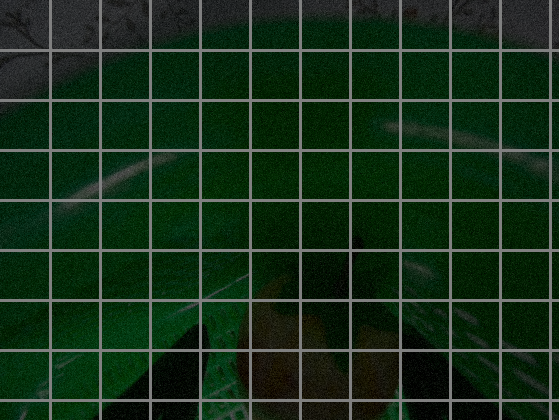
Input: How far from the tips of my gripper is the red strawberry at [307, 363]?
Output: 2.7 centimetres
